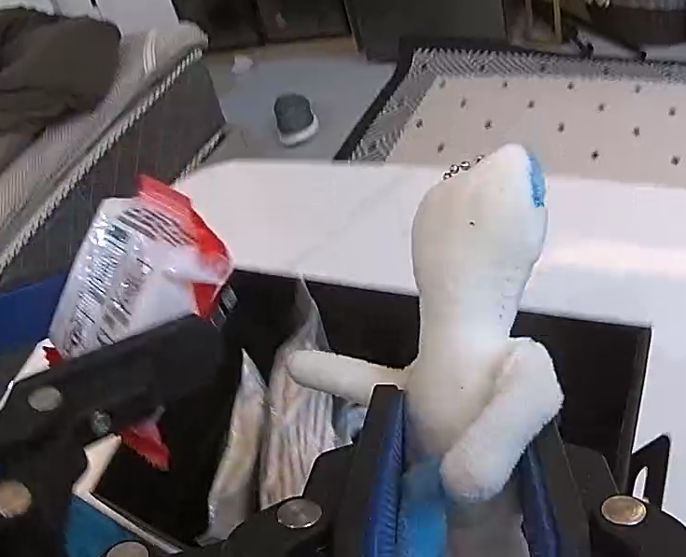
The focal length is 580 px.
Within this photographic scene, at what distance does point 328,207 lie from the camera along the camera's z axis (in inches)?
14.81

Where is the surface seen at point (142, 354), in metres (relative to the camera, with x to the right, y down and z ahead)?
(-0.046, 0.017, 0.123)

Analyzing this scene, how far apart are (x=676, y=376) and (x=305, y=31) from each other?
2038mm

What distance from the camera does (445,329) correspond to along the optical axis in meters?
0.112

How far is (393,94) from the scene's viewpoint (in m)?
1.629

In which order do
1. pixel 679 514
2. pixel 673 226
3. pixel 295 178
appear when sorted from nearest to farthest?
pixel 679 514, pixel 673 226, pixel 295 178

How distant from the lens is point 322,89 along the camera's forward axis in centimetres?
178.9

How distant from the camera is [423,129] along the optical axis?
1465mm

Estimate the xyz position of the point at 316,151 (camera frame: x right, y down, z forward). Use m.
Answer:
(-0.076, -0.339, 1.525)

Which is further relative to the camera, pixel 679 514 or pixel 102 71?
pixel 102 71

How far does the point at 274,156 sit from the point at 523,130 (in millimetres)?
678

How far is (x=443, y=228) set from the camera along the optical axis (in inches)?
4.67

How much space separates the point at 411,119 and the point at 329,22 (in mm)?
692

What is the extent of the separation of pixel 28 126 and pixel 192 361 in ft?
3.071

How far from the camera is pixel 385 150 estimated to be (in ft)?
4.724

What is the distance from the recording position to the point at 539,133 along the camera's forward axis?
132.0 centimetres

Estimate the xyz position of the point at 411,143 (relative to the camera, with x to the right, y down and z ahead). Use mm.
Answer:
(169, -345, 1434)

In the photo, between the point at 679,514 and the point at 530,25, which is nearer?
the point at 679,514

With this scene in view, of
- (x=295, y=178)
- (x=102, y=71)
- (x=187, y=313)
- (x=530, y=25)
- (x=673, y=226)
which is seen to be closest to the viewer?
(x=187, y=313)

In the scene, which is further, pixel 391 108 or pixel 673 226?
pixel 391 108

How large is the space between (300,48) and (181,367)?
210.2 centimetres

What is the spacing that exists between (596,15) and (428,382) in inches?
73.30

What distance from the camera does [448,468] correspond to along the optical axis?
97 millimetres
